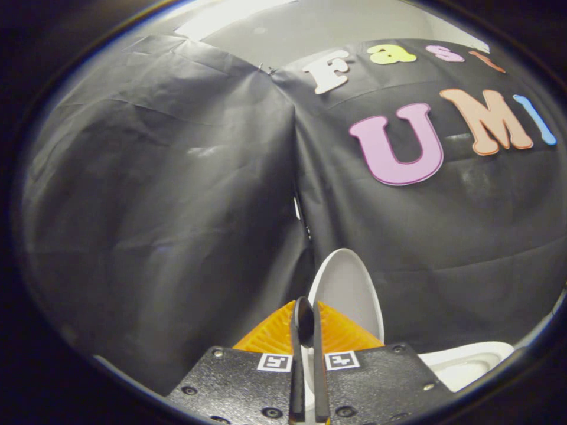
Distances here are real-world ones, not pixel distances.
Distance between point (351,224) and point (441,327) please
The straight-line distance between point (351,224) and point (441,327) is 50.1 cm.
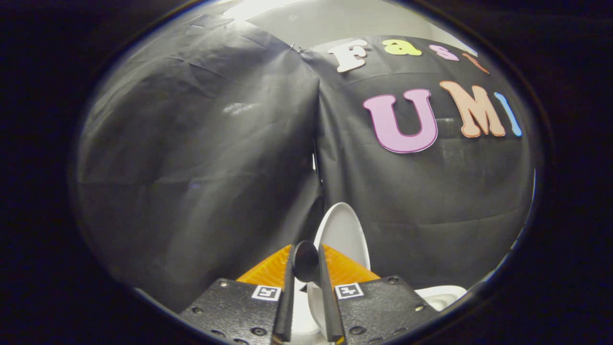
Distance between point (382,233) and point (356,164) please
The straight-line distance between point (382,233) and point (356,164) is 30.5 cm.
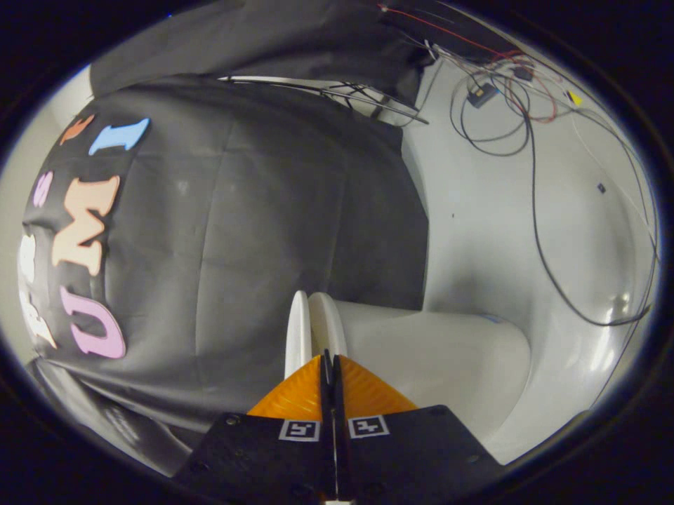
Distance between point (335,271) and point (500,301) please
The straight-line distance between point (335,271) and point (500,301) is 35.7 cm.
